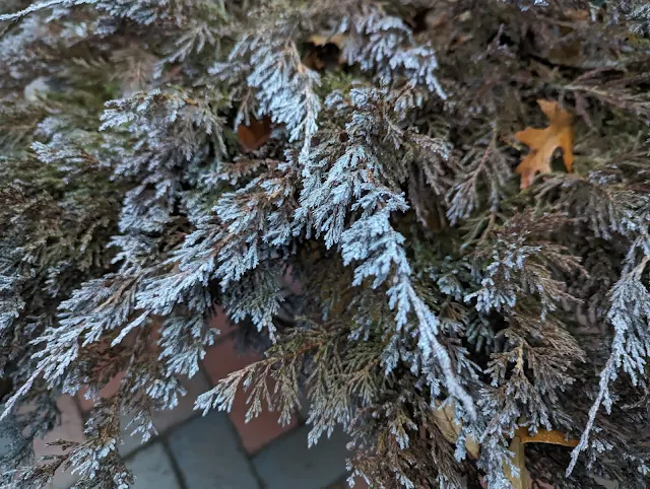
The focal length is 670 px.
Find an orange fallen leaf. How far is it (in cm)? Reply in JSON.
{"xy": [545, 143], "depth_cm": 76.0}
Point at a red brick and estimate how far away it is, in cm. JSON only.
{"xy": [257, 425], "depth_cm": 86.4}
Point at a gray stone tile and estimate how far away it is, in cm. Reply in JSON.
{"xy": [183, 405], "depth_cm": 86.9}
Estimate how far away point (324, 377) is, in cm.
69.8
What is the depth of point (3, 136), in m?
0.763
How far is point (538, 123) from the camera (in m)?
0.771
